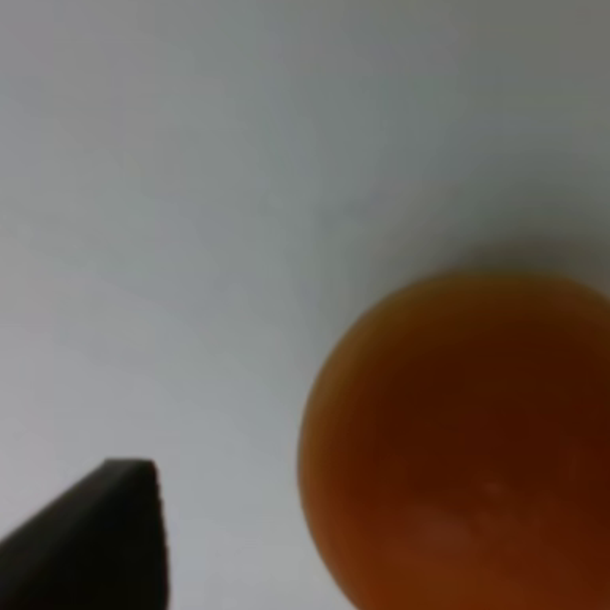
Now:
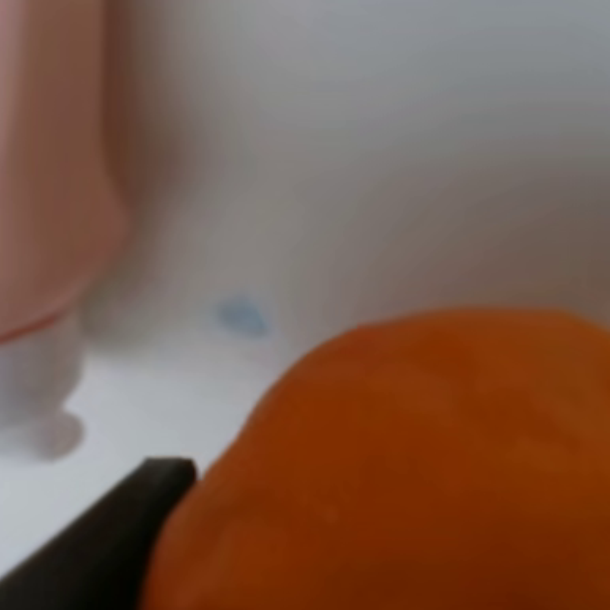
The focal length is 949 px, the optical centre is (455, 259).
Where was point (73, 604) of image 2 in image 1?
on the gripper
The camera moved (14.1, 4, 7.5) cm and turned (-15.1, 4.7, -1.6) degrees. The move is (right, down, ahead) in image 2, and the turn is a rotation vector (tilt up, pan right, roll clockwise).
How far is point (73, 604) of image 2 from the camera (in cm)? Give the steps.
Match in image 1: it moves with the camera, so can't triangulate
Depth ~ 8.7 cm
